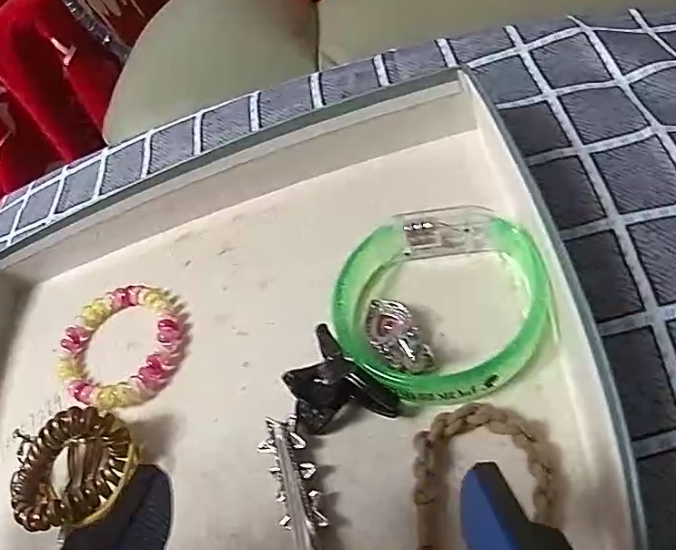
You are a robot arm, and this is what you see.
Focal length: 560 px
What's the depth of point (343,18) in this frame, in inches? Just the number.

23.1

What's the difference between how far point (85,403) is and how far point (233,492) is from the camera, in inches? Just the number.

1.5

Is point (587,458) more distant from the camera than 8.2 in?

No.

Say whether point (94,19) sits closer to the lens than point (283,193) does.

No.

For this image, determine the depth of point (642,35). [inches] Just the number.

9.9

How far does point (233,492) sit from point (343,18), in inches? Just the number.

21.6

